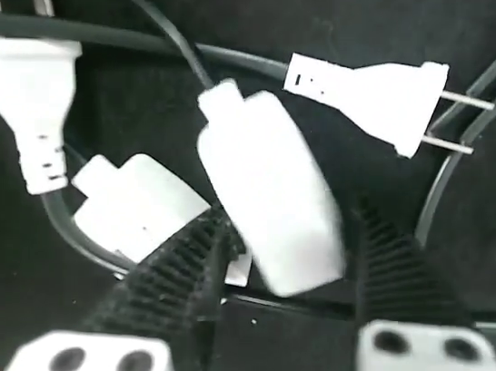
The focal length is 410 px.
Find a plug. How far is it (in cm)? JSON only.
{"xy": [381, 107], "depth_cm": 10.9}
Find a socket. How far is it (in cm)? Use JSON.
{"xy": [270, 207], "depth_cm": 10.9}
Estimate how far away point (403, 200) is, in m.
0.131
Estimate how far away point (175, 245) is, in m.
0.106
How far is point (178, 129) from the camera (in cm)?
12.4
